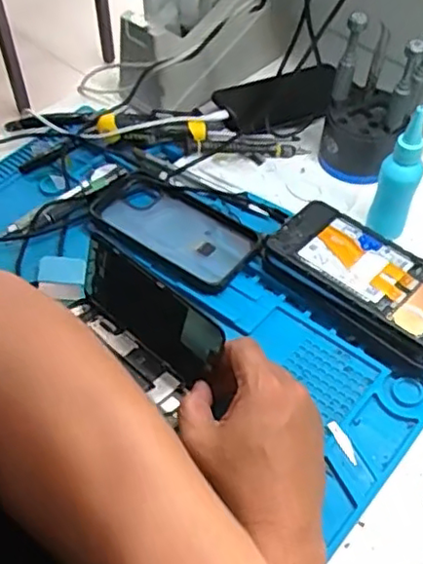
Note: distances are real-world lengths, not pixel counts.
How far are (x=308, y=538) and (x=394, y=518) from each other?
0.304ft

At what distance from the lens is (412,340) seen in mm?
467

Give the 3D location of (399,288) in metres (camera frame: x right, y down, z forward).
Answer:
(0.148, 0.007, 0.494)

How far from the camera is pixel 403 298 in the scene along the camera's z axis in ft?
1.60

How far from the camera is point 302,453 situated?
0.36m

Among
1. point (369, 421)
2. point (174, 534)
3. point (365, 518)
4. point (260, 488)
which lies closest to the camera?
point (174, 534)

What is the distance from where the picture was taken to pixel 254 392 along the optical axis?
0.39 meters

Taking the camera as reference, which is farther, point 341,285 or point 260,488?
point 341,285

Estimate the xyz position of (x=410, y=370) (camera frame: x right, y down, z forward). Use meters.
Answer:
(0.157, 0.070, 0.482)

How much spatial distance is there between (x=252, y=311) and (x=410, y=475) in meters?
0.18

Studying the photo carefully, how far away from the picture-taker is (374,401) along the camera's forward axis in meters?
0.47

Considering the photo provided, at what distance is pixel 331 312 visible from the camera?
512mm

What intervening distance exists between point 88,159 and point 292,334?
0.945ft

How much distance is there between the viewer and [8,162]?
0.66 meters

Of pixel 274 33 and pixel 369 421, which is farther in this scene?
pixel 274 33

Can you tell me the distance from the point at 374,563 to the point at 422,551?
0.114ft

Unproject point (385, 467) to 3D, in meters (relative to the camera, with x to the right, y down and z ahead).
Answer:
(0.126, 0.133, 0.431)

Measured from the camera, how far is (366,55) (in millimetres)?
603

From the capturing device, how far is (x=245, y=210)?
0.60m

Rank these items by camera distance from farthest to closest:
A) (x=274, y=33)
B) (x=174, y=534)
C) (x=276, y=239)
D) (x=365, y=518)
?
(x=274, y=33)
(x=276, y=239)
(x=365, y=518)
(x=174, y=534)

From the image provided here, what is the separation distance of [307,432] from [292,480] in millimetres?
34

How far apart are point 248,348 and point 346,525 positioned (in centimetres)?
14.0

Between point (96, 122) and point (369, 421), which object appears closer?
point (369, 421)
